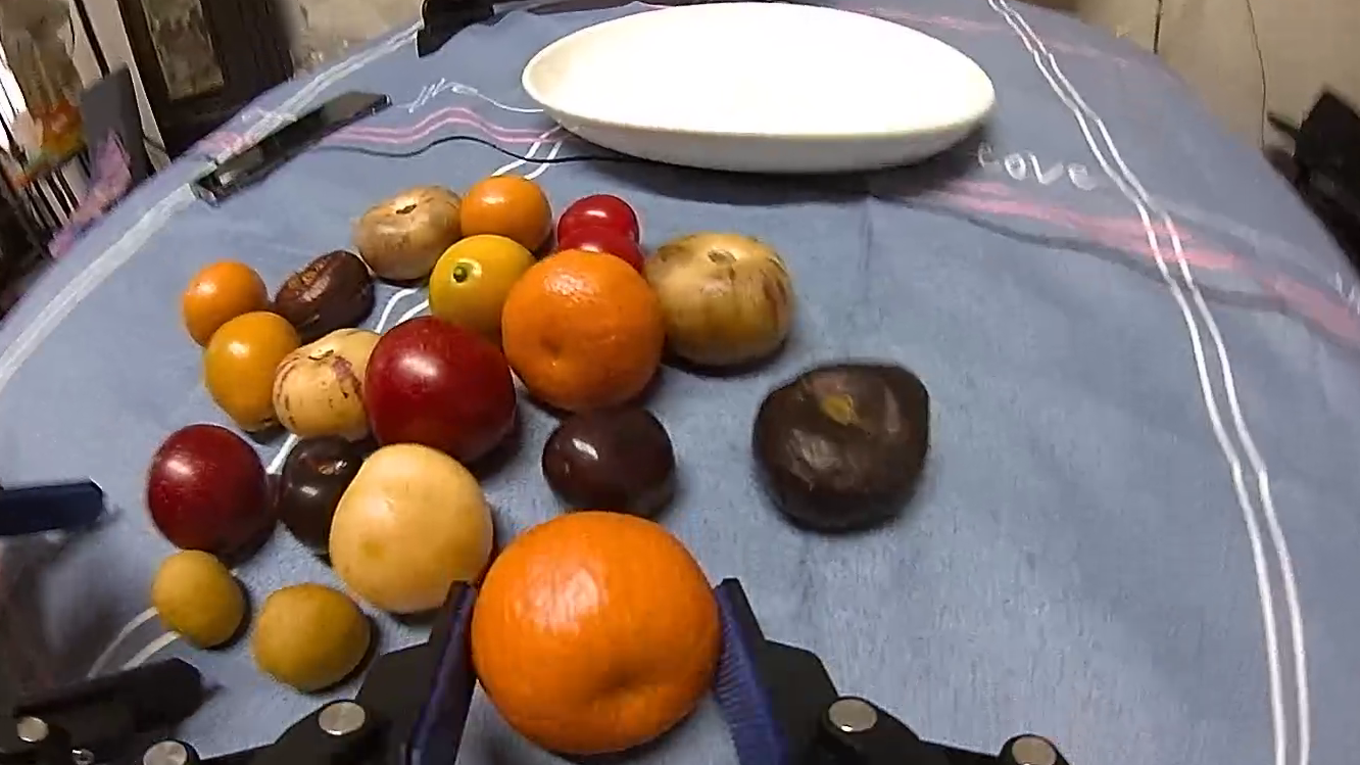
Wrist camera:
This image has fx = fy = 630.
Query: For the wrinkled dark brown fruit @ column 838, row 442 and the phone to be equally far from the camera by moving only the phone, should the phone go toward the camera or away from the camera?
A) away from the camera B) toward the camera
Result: B)
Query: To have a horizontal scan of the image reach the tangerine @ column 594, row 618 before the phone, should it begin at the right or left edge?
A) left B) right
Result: B)
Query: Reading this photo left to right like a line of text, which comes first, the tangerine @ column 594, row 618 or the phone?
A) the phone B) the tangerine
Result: A)
